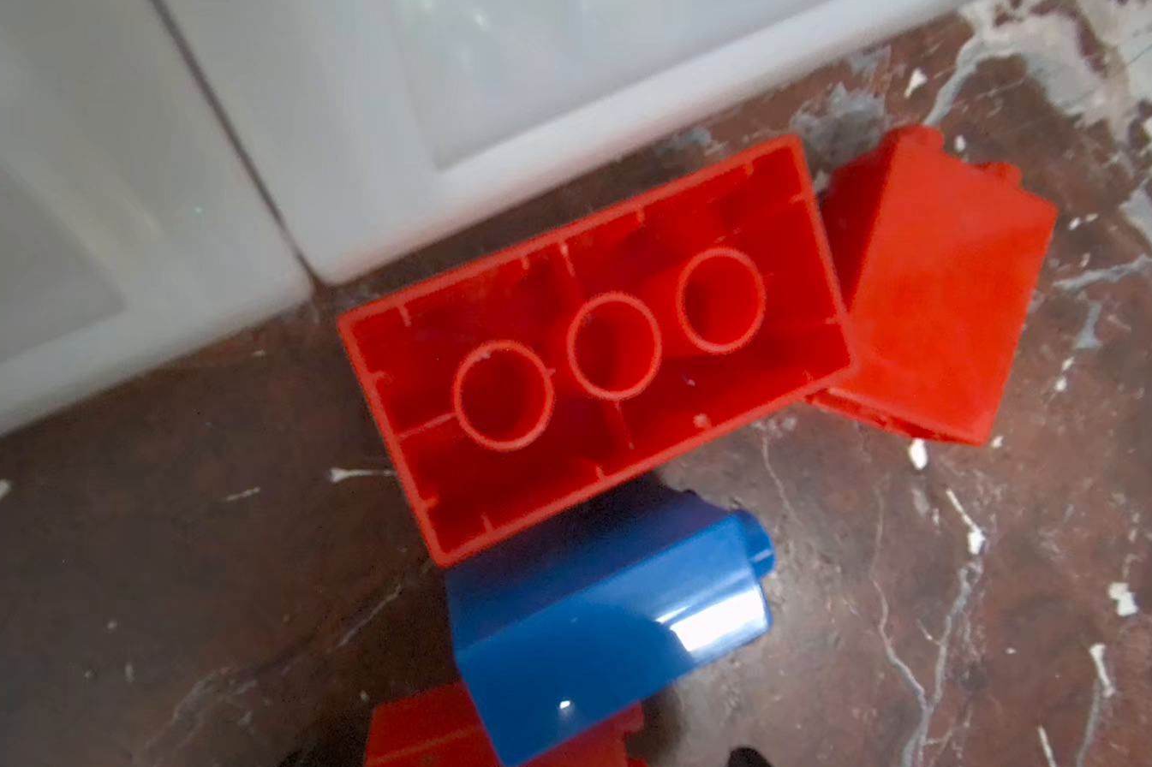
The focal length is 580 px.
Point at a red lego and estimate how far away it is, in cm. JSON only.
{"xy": [576, 358], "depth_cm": 8.0}
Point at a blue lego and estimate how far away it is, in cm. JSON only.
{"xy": [616, 597], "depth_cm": 7.0}
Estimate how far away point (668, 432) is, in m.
0.079
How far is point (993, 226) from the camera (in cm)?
9.2
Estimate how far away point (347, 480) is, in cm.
9.4
